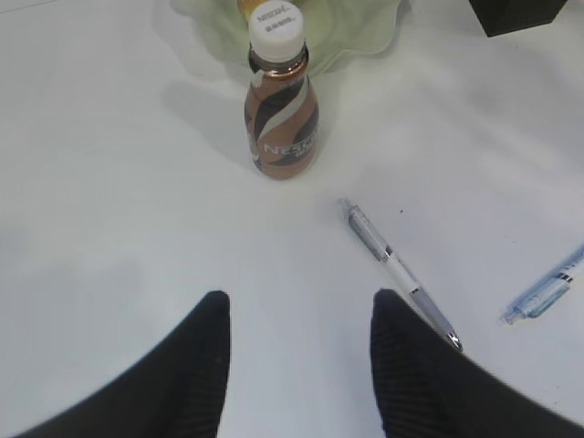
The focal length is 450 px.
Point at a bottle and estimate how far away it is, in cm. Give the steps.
Pixel: (280, 102)
Edges: (249, 89), (312, 89)
Span in pixels = 312 - 249 = 63 px
Real span ~ 4.3 cm
Distance = focal length * real span / span in pixels = 450 * 4.3 / 63 = 30.7 cm
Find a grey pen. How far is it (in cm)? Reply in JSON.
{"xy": [359, 224], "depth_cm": 37.5}
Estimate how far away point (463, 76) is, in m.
0.437
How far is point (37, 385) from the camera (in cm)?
34.0
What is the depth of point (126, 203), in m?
0.391
